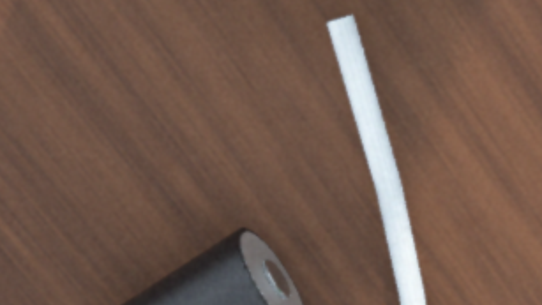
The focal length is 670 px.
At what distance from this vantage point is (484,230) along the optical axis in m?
0.183

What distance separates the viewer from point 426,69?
175 mm

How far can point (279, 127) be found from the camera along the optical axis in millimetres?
182

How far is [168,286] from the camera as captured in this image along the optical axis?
170mm

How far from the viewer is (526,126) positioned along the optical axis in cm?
17.6

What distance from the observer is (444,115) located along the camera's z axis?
0.178m

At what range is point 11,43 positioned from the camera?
183 mm

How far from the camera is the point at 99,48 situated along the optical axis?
0.181m
